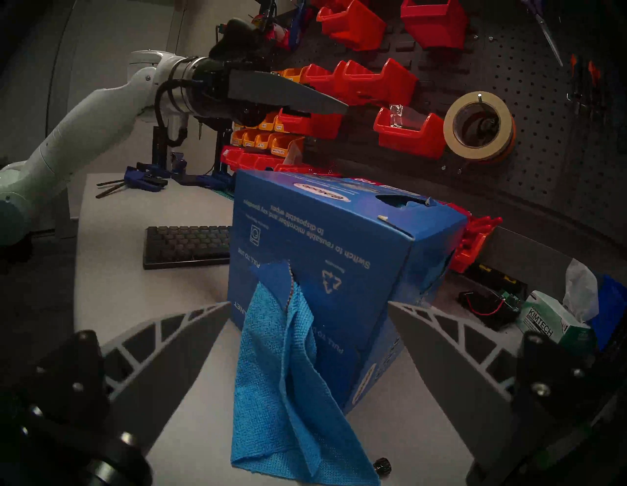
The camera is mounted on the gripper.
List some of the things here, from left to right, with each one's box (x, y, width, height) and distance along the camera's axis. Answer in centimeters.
black keyboard: [143, 226, 88, 43], 37.8 cm
blue clamp: [171, 152, 16, 22], 94.7 cm
blue cardboard box: [228, 171, 239, 242], 15.6 cm
blue microfiber cloth: [231, 262, 149, 224], 17.0 cm
orange plastic bin: [241, 129, 21, 18], 92.7 cm
red plastic bin: [278, 109, 65, 30], 64.6 cm
red plastic bin: [316, 0, 70, 51], 48.3 cm
red plastic bin: [341, 58, 77, 47], 45.7 cm
red plastic bin: [373, 108, 73, 51], 41.8 cm
black knob: [373, 458, 19, 18], 15.2 cm
red plastic bin: [400, 0, 68, 49], 35.9 cm
red plastic bin: [443, 203, 60, 70], 36.2 cm
masking tape roll: [444, 91, 71, 71], 35.9 cm

